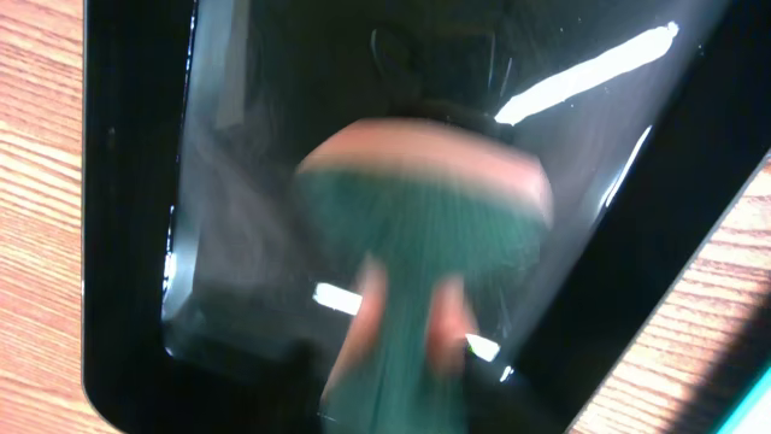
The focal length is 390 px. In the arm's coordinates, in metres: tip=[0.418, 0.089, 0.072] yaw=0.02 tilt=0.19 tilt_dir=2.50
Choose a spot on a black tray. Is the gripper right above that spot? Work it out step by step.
Black tray: pixel (153, 393)
Going straight down, the gripper lands at: (411, 240)
Error right in the picture ~ -0.125 m
Error up in the picture ~ -0.086 m
Picture right, in the arm's axes = (cos(yaw), sin(yaw)) = (cos(0.02), sin(0.02)) = (1.000, 0.020)
Picture up, in the arm's axes = (-sin(yaw), cos(yaw)) = (-0.020, 1.000)
Move = error right * picture right + error up * picture up = -0.125 * (1.000, 0.020) + (-0.086) * (-0.020, 1.000) = (-0.123, -0.088) m
Target = tip + move = (0.418, 0.089) + (-0.123, -0.088) = (0.295, 0.001) m
Length of the move = sqrt((-0.123)**2 + (-0.088)**2) = 0.151 m
Lined up (within 0.02 m)? 0.151 >= 0.02, so no
